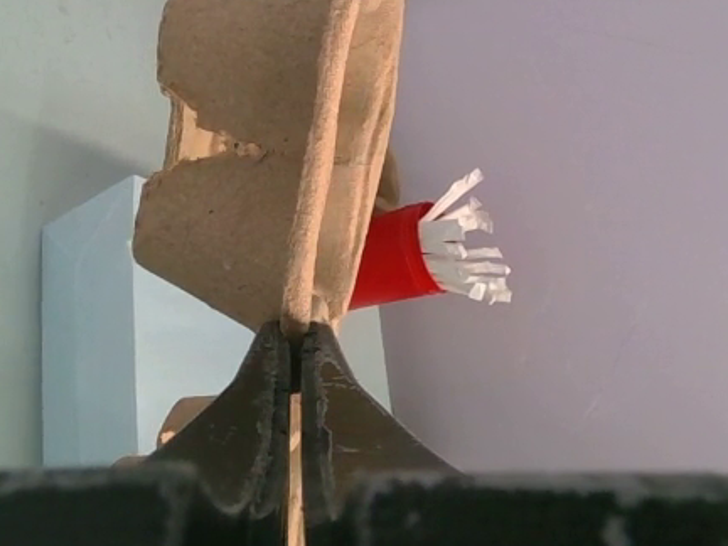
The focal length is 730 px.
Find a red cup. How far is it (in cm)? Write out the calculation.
Location: (393, 277)
Endpoints: (384, 214), (396, 301)
Span in pixels = √((396 - 384)² + (301 - 214)²) = 88 px
Actual span ≈ 10.0 cm
Distance = focal length × actual span / span in pixels = 730 × 10.0 / 88 = 83.0 cm
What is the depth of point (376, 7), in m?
0.164
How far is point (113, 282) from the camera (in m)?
0.522
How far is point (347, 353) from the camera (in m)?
0.912
